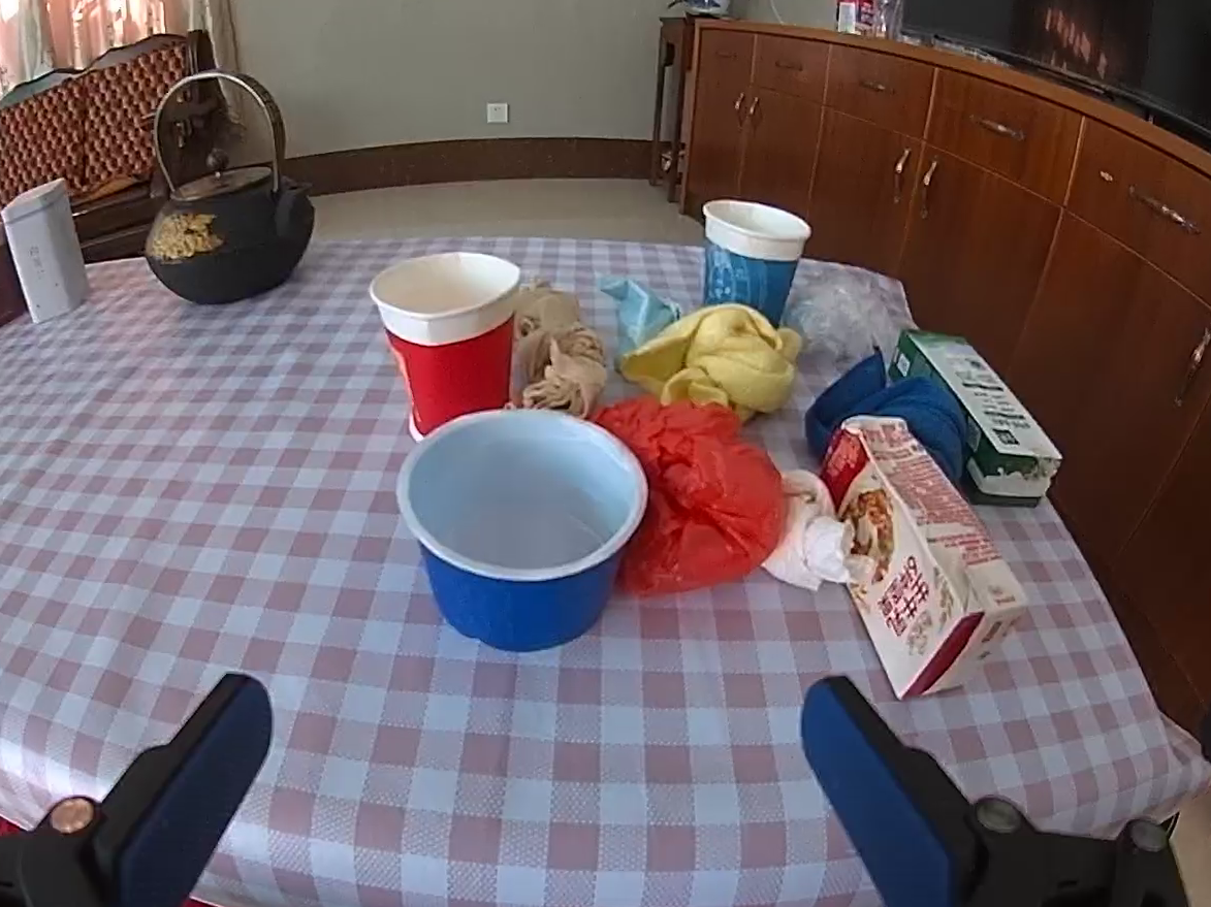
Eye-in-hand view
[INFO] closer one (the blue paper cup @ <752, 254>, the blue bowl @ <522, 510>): the blue bowl
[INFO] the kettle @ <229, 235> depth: 40.7 cm
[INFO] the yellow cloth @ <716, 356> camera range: 30.3 cm
